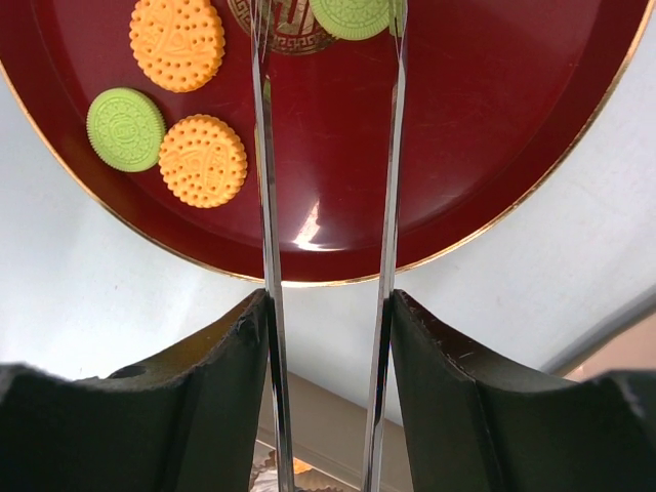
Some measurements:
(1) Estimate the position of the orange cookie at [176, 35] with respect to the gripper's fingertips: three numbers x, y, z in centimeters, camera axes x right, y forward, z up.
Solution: (-7.5, 4.4, 12.1)
